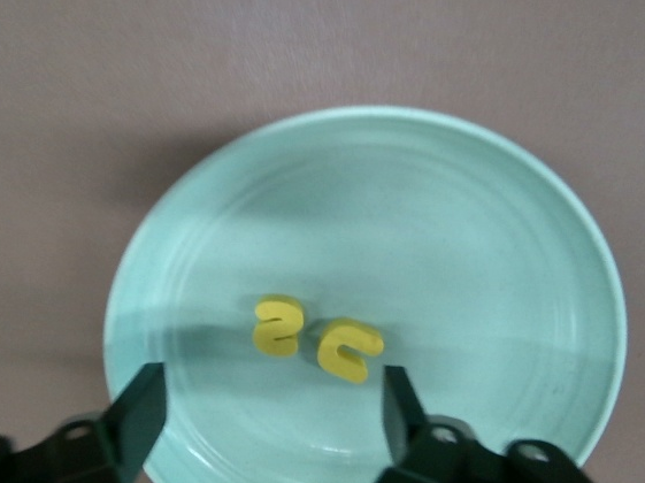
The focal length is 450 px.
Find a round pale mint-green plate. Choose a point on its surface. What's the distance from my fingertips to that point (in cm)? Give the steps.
Where the fingertips would meet: pixel (278, 383), depth ≈ 16.4 cm
Round pale mint-green plate: pixel (454, 198), depth ≈ 17.4 cm
Forward = object depth − fingertip depth = 17.4 − 16.4 = 1.0 cm
Right of the fingertips ≈ 6.8 cm
Down from the fingertips ≈ -6.9 cm
Straight-line distance = √(forward² + right² + down²) = √(1.0² + 6.8² + (-6.9)²) = 9.7 cm
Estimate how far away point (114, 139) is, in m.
0.175
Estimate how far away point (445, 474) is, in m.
0.093
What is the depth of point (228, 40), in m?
0.166
